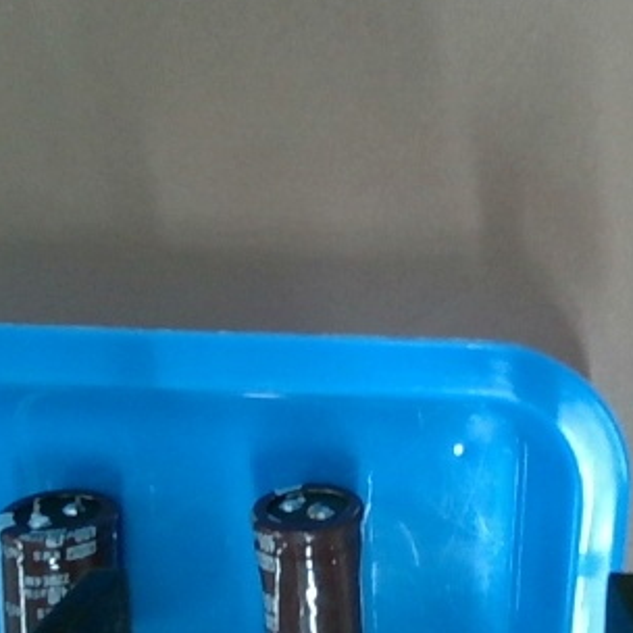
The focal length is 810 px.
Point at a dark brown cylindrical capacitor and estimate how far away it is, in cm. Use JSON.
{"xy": [309, 525], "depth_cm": 20.4}
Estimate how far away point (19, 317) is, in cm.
22.2
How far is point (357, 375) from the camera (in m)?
0.19
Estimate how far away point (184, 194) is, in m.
0.21
